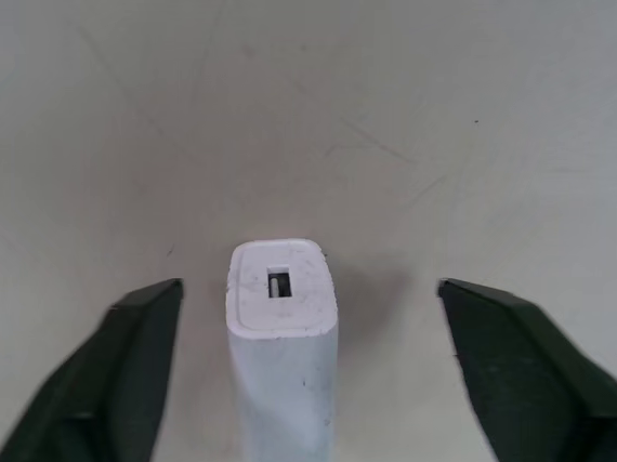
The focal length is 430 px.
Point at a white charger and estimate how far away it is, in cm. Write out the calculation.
Pixel: (281, 305)
Edges: (232, 359), (336, 359)
Size in the image = 336 − 232 = 104 px
Actual size ≈ 2.1 cm
Distance from the camera = focal length × actual size ÷ size in the image = 430 × 2.1 ÷ 104 = 8.7 cm
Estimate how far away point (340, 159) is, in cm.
9.8
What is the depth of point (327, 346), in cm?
8.5
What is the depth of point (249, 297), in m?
0.09
